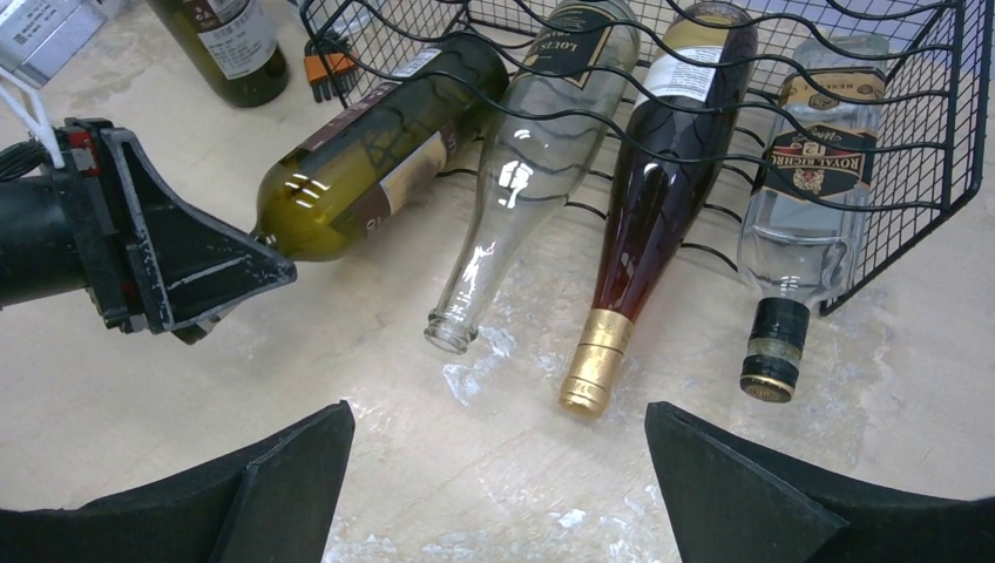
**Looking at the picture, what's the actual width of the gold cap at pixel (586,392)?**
Roughly 2.9 cm.

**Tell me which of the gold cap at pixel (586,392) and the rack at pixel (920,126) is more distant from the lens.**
The rack.

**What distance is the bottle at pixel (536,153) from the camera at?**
Roughly 34.6 cm.

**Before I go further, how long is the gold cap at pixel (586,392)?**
Roughly 6.5 cm.

